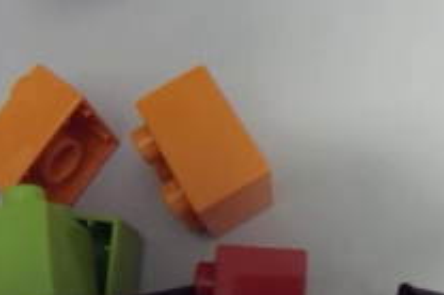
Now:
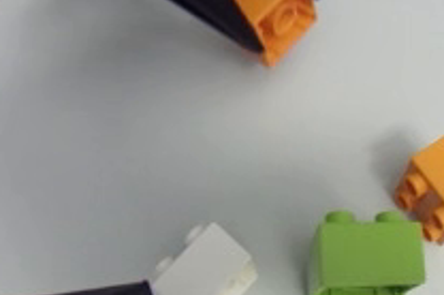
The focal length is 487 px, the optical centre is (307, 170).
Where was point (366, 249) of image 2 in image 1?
out of view
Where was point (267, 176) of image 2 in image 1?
hidden
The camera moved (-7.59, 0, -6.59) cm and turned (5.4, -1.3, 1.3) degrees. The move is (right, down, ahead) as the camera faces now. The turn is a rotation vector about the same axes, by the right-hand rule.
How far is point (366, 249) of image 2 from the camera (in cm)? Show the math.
Match in image 1: out of view, so can't triangulate
Depth ≈ 13.9 cm
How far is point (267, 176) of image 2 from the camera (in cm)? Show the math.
Match in image 1: hidden, so can't triangulate
Depth ≈ 20.6 cm
